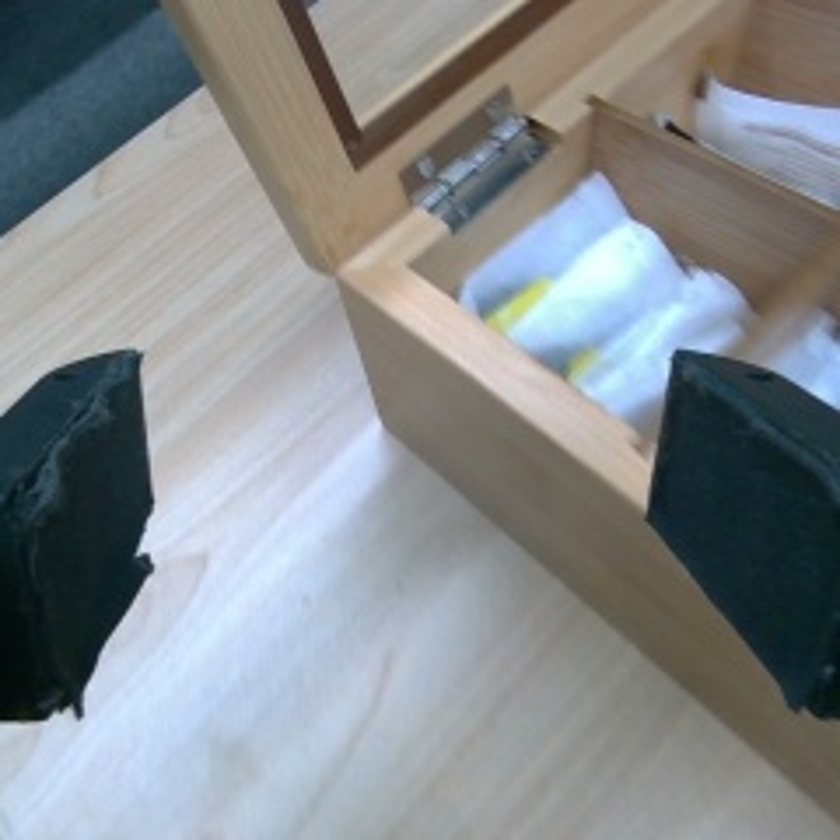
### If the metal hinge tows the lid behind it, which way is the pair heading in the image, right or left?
right

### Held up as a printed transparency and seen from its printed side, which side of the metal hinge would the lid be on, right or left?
left

